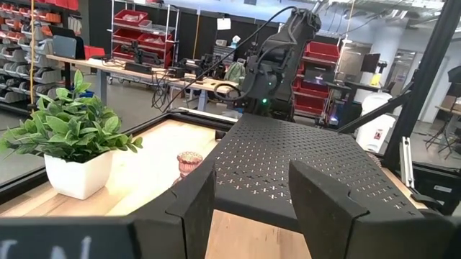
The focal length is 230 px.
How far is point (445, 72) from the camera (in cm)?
400.1
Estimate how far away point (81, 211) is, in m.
0.326
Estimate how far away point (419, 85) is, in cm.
64.7
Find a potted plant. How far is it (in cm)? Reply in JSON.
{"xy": [69, 132], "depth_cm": 27.6}
